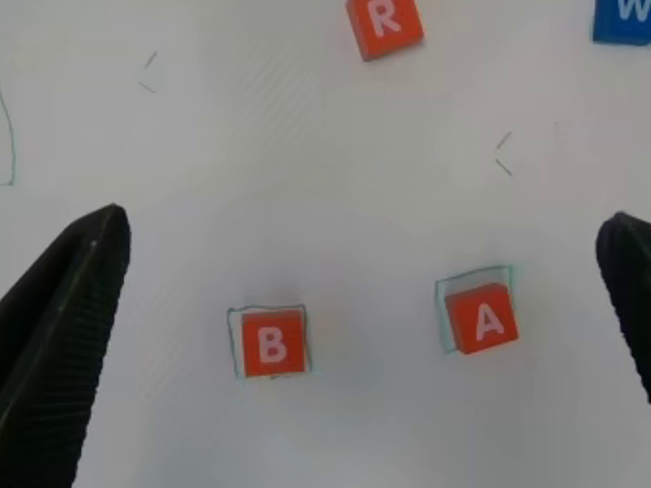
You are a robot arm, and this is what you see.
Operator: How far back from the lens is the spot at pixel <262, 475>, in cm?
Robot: 32.6 centimetres
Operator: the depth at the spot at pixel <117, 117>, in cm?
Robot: 30.6 centimetres
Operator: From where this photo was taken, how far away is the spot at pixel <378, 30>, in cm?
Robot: 30.5 centimetres
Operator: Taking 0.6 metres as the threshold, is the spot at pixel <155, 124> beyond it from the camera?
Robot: no
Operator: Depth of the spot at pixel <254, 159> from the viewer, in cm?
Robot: 31.6 centimetres
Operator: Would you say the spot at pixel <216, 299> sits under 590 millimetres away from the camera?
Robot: yes
